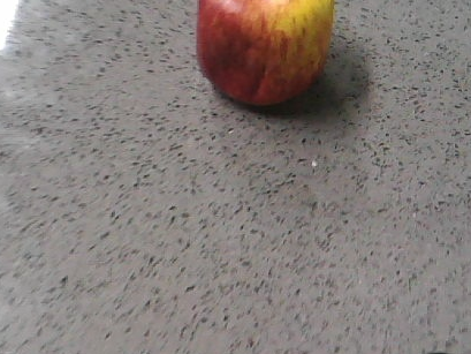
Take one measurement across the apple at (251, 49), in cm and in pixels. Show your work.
Real size ≈ 6.4 cm
Edge pixels: (196, 49), (328, 49)
Apparent size = 328 - 196 = 132 px
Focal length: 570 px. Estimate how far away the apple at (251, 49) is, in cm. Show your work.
Depth = focal length · real size / apparent size = 570 · 6.4 / 132 = 27.6 cm
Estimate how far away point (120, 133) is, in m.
0.292
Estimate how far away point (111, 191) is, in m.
0.278
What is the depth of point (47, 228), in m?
0.268
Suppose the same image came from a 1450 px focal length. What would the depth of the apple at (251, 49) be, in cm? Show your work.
Depth = focal length · real size / apparent size = 1450 · 6.4 / 132 = 70.3 cm
